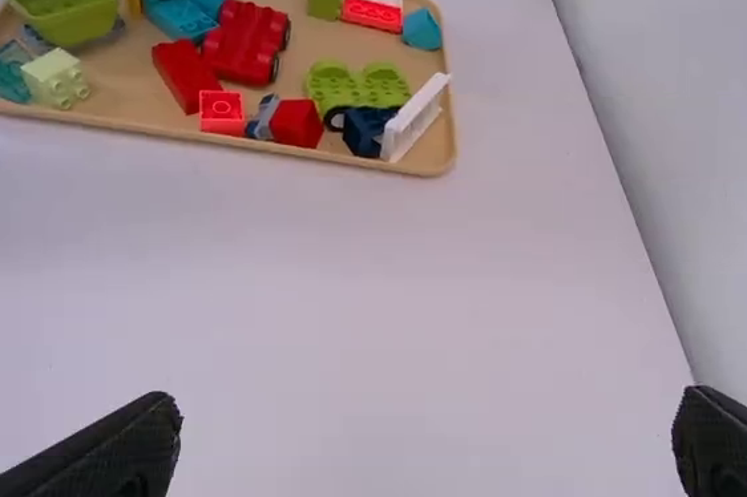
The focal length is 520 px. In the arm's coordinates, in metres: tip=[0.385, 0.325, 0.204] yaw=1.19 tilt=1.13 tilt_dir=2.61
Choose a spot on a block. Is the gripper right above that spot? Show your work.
Block: pixel (188, 76)
Going straight down, the gripper lands: below the picture
Error right in the picture ≈ -0.138 m
Error up in the picture ≈ 0.317 m
Picture right, in the arm's axes = (cos(yaw), sin(yaw)) = (cos(1.19), sin(1.19)) = (0.372, 0.928)
Picture up, in the arm's axes = (-sin(yaw), cos(yaw)) = (-0.928, 0.372)
Move = error right × picture right + error up × picture up = -0.138 × (0.372, 0.928) + 0.317 × (-0.928, 0.372) = (-0.346, -0.010) m
New position = tip + move = (0.385, 0.325) + (-0.346, -0.010) = (0.039, 0.315) m
Distance to move = √((-0.346)² + (-0.010)²) = 0.346 m
Lined up (within 0.02 m)? 0.346 ≥ 0.02, so no
